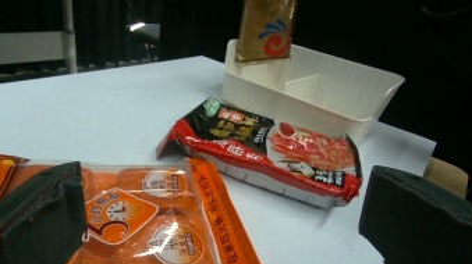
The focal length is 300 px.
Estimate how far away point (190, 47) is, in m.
1.530
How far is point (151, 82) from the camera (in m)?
0.518
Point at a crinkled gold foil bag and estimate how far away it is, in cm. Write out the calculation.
Position in the image: (268, 15)
Endpoints: (240, 30), (291, 30)
Size in the image = 291 − 240 = 51 px
Physical size ≈ 7.7 cm
Depth = focal length × physical size / size in the image = 300 × 7.7 / 51 = 45.3 cm
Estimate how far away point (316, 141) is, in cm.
34.8
